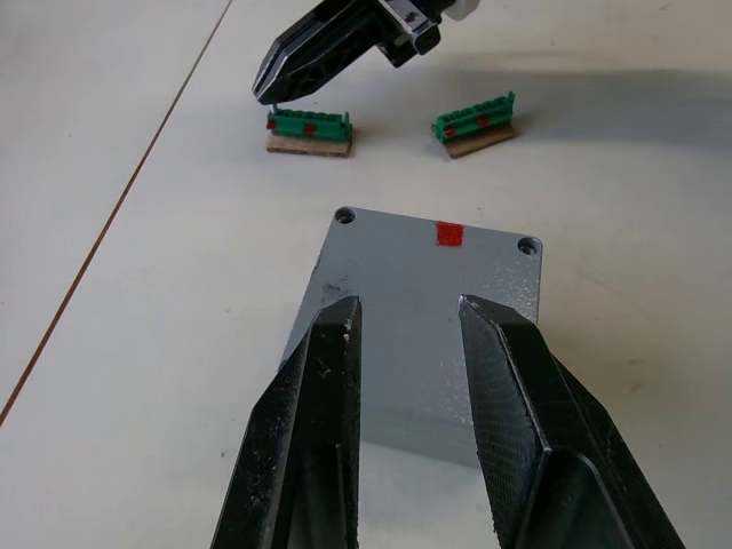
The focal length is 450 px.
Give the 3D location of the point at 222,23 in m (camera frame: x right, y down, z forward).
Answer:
(-0.113, -0.197, 0.349)

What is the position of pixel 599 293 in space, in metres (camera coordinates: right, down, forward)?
(0.108, 0.009, 0.206)

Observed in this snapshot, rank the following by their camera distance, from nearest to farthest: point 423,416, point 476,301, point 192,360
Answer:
point 476,301 → point 423,416 → point 192,360

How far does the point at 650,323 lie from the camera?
7.72 inches

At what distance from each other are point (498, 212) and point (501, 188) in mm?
17

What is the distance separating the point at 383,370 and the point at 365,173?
5.78 inches

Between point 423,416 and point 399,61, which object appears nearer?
point 423,416

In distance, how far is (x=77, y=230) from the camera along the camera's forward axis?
24.4 cm

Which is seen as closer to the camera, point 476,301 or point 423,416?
point 476,301

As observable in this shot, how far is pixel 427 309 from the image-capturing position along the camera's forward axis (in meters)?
0.15

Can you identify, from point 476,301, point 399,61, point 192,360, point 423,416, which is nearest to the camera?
point 476,301

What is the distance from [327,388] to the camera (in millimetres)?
66

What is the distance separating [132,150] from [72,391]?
15.3 cm

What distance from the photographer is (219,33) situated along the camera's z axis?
1.121 ft

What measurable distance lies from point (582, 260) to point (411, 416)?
13.5 cm

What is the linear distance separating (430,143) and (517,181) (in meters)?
0.06

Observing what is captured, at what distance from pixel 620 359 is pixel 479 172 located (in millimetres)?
121

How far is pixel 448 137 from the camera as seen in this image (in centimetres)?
25.5

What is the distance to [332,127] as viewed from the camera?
0.26m

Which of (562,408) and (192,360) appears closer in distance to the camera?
(562,408)

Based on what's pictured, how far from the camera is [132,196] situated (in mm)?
255

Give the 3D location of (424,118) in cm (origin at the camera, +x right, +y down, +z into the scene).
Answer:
(3.7, -9.6, 27.7)

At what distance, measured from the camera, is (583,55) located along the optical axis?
0.30 metres
